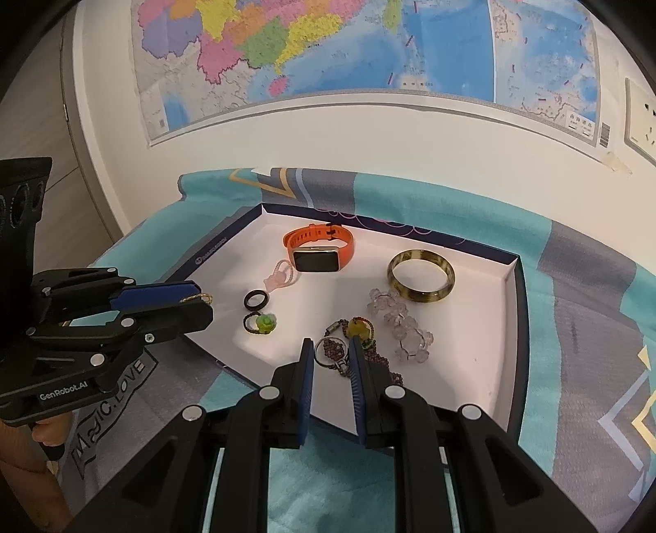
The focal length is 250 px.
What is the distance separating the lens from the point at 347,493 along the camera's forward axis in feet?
0.346

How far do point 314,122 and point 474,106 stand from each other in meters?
0.206

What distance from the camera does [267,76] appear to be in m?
0.261

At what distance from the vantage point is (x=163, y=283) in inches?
5.15

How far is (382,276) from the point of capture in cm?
22.3

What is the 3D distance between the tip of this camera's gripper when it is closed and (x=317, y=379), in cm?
4.3

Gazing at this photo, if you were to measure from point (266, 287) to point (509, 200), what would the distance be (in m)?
0.287

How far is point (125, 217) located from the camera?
1.008 meters

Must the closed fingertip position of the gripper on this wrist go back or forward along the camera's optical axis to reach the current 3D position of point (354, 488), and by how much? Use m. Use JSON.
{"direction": "back", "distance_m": 0.022}

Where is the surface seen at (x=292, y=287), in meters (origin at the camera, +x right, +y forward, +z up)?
(-0.033, 0.226, -0.004)

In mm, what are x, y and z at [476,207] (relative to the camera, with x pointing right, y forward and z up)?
(168, 243, 88)

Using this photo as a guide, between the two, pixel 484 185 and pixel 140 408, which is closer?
pixel 140 408

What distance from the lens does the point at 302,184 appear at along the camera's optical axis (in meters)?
0.341

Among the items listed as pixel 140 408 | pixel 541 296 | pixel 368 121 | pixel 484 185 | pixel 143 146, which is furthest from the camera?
pixel 143 146

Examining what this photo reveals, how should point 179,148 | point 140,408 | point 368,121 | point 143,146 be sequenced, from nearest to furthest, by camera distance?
1. point 140,408
2. point 368,121
3. point 179,148
4. point 143,146

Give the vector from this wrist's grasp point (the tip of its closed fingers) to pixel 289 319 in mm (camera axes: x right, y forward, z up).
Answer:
(-34, 71, 8)

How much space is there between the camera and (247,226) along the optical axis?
0.946 ft

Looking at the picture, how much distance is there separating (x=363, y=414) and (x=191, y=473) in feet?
0.183

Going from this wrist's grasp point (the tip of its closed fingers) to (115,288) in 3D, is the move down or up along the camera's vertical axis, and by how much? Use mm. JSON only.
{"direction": "up", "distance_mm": 34}

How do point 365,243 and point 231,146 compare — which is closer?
point 365,243

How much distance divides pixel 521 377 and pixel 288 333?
0.170m

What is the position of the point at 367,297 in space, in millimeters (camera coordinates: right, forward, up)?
(32, 208, -11)

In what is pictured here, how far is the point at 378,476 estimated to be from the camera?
0.364ft

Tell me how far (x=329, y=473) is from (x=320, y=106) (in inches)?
14.77

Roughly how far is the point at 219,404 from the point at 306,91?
1.183 feet

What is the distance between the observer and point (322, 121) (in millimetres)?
284

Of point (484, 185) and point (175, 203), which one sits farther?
point (175, 203)
